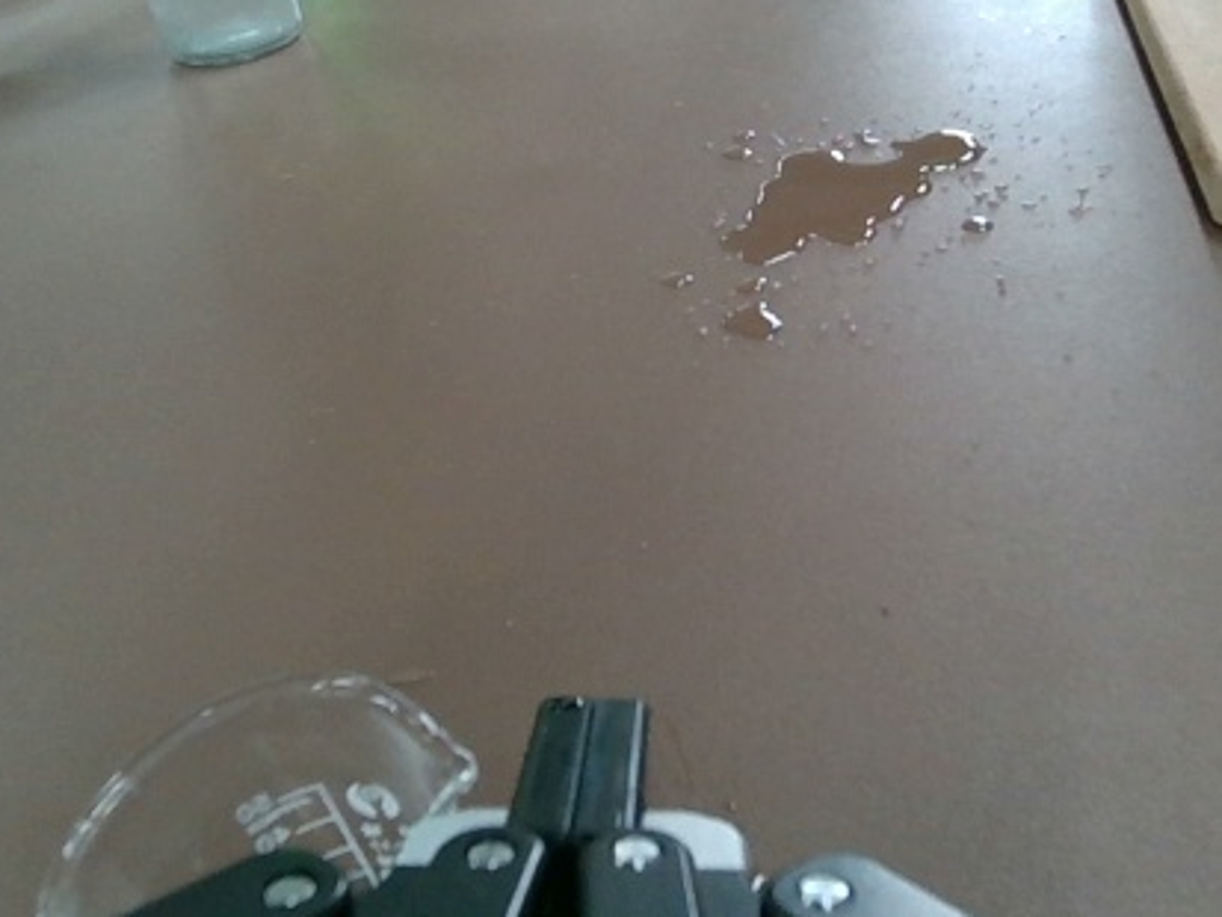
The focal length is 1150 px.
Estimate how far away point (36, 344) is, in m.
0.36
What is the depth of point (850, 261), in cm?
35.1
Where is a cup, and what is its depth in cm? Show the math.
Pixel: (258, 803)
Endpoints: (69, 836), (471, 753)
Span in pixels = √((471 - 69)² + (836 - 753)²) = 410 px
Actual span ≈ 7.6 cm
Distance = focal length · actual span / span in pixels = 1150 · 7.6 / 410 = 21.3 cm
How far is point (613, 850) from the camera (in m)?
0.12
